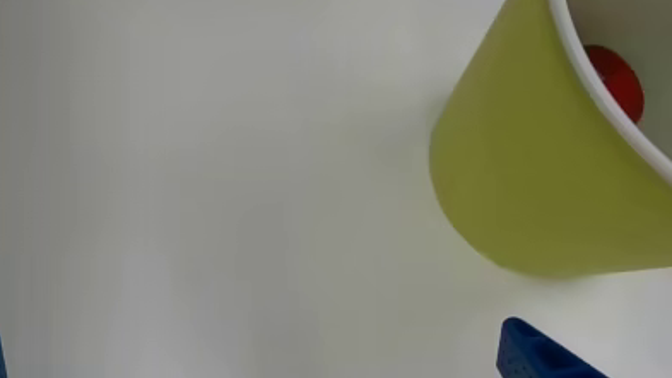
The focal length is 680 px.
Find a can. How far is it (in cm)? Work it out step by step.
Pixel: (619, 79)
Opposite edges: (597, 45), (642, 113)
Size in pixels = sqrt((642 - 597)^2 + (113 - 45)^2) = 82 px
Real size ≈ 5.4 cm
Depth = focal length * real size / size in pixels = 680 * 5.4 / 82 = 44.8 cm
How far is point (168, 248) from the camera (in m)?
0.45
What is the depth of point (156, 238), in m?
0.45
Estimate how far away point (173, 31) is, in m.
0.50
